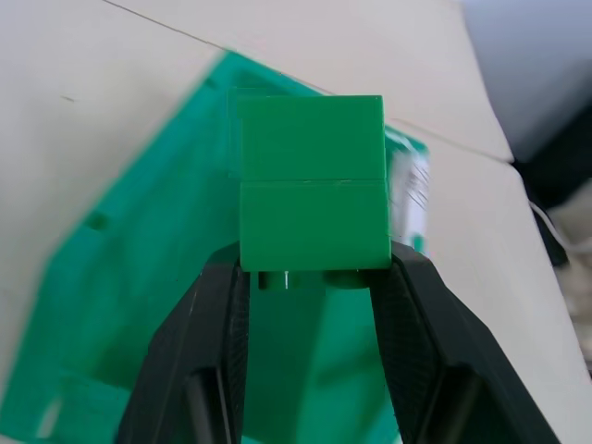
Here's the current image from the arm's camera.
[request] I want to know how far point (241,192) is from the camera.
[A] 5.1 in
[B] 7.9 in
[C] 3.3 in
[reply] [C]
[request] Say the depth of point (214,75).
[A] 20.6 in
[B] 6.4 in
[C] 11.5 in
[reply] [B]
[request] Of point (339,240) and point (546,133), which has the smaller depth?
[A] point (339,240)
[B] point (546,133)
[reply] [A]
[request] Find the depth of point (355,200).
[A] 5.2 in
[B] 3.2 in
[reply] [B]
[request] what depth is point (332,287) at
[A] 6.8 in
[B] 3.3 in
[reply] [B]
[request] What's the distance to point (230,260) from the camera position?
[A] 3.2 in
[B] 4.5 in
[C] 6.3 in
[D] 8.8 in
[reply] [A]
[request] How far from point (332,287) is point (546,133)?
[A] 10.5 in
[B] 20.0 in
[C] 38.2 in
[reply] [C]
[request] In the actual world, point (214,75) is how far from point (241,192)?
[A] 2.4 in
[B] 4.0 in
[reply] [B]
